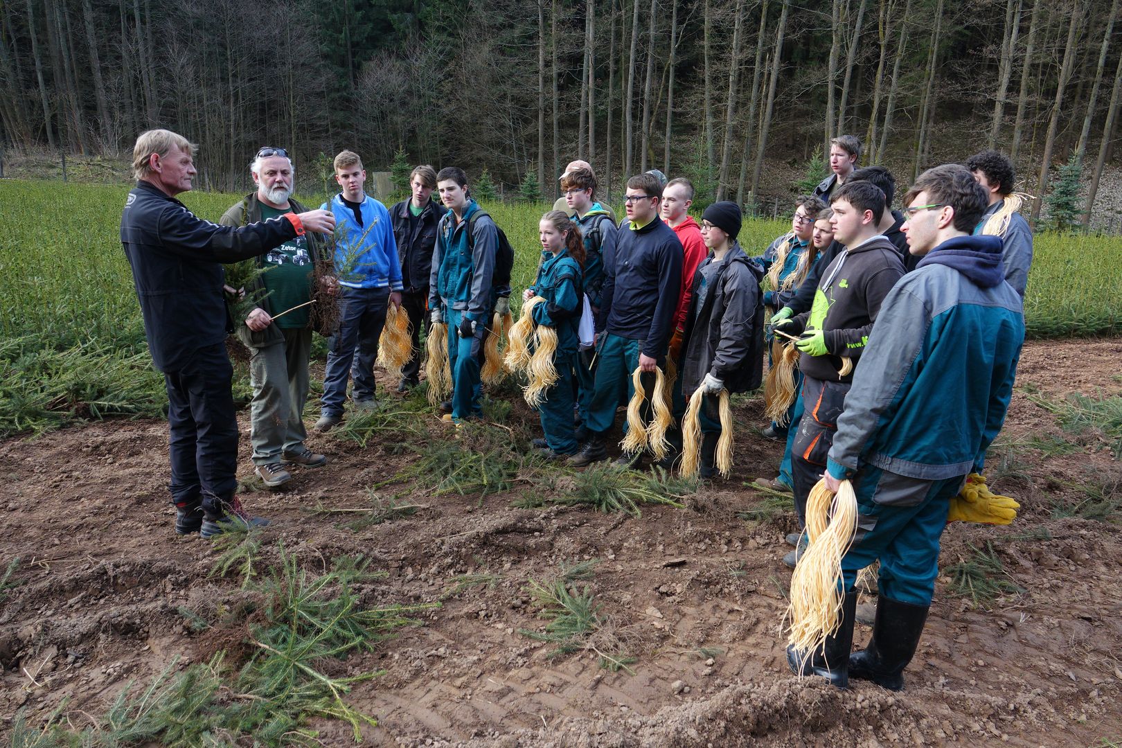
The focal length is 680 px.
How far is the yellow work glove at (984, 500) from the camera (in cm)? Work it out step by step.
Edge pixels: (949, 504), (1019, 504)
True size: about 28.4 cm
Size in pixels = 1019 - 949 = 70 px
Depth = focal length * true size / size in pixels = 680 * 28.4 / 70 = 275.9 cm
